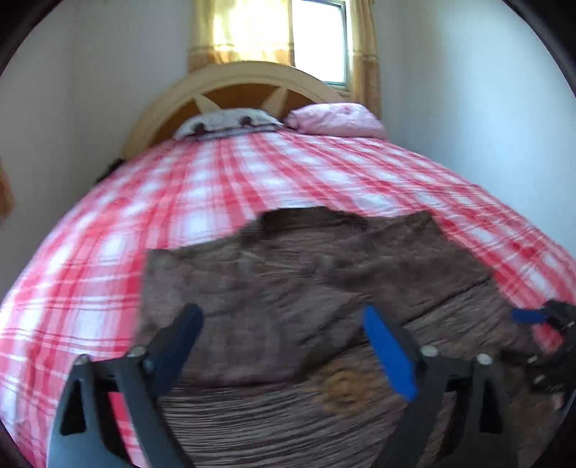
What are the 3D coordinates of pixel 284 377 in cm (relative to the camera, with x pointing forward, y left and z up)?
(15.8, -0.3, -10.9)

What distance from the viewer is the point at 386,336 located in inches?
3.02

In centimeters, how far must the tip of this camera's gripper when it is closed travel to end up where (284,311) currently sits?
8.9

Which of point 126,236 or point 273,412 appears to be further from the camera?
point 126,236

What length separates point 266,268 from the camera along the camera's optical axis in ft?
0.859

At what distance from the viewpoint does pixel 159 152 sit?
1.037 meters

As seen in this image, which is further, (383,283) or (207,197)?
(207,197)

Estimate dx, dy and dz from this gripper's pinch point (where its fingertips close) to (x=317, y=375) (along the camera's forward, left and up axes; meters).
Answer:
(0.028, -0.030, -0.073)

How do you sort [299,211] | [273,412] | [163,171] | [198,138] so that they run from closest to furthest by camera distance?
1. [273,412]
2. [299,211]
3. [163,171]
4. [198,138]

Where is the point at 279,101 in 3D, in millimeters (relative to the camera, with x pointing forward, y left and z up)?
(1388, 14, 1068)

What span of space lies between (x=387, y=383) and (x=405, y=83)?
8.137ft

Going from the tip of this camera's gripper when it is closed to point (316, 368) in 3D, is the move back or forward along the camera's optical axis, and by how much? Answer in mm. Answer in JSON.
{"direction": "forward", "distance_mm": 33}

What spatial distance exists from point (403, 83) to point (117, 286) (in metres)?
2.528

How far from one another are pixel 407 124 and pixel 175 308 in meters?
2.469

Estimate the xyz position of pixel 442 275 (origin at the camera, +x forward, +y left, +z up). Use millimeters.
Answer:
(226, -206, -39)

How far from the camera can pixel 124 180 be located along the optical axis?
67.6 centimetres

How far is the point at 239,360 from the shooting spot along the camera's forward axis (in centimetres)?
17.1

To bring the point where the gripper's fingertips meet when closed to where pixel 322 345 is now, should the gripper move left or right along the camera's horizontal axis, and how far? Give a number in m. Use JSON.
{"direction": "right", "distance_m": 0.037}

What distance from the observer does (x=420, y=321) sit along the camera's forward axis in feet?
0.618

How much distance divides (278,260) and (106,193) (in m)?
0.736

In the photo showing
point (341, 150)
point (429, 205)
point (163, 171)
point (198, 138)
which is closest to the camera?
point (429, 205)

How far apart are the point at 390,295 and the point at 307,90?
1.683 metres

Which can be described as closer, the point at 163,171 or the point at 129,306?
the point at 129,306

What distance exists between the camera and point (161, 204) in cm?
44.9

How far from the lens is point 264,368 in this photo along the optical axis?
16.5cm

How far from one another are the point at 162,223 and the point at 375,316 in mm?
395

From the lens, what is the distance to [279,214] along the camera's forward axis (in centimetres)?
32.3
